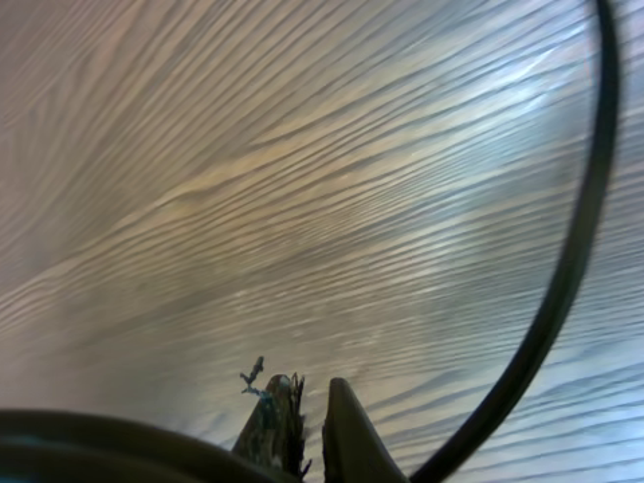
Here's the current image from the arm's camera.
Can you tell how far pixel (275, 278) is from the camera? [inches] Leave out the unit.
11.0

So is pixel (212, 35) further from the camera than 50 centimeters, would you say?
no

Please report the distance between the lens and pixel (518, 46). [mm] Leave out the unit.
189

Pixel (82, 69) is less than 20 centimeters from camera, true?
no

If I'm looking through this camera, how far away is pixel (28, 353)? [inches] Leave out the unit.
17.8

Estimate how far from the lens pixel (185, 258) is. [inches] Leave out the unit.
12.3

